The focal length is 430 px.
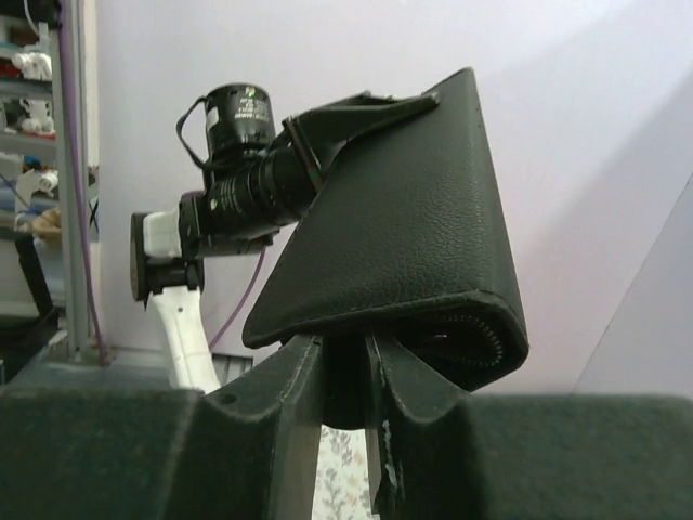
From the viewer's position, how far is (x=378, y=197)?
0.162 metres

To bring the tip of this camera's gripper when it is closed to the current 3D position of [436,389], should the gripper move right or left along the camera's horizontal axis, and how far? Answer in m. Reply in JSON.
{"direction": "right", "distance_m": 0.018}

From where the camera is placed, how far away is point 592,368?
943mm

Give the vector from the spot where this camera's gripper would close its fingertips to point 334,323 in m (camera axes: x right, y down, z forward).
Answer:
(-0.002, -0.003, -0.035)

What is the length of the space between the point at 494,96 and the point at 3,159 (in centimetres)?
110.7

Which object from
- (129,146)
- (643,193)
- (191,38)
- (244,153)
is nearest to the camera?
(244,153)

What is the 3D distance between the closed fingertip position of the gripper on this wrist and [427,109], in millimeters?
129

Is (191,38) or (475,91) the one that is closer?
(475,91)

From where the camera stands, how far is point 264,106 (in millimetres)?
351

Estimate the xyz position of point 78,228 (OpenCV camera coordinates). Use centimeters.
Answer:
(-40.6, -5.6, 63.7)

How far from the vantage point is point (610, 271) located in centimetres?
85.5

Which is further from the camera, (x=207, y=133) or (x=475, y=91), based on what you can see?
(x=207, y=133)

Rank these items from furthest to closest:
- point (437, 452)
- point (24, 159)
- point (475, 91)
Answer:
point (24, 159) → point (475, 91) → point (437, 452)

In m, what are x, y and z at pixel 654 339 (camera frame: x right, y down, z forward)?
(0.594, 0.144, 0.812)

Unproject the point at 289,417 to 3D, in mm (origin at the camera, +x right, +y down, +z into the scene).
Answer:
(-8, 22, 62)

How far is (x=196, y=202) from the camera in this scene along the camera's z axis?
0.359 meters

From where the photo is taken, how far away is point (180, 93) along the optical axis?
2.000 feet

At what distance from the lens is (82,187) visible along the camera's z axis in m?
0.619

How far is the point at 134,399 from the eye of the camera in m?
0.034

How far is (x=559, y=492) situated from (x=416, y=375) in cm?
5.9

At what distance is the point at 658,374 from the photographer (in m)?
0.793

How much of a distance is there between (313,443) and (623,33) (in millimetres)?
817

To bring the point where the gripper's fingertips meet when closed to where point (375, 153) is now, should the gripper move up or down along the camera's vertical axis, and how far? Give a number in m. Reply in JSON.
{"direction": "up", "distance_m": 0.073}

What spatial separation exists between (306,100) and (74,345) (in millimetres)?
570

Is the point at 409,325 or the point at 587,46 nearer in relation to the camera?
the point at 409,325

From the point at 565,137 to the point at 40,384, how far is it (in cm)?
95.2

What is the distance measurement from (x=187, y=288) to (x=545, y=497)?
0.603 metres
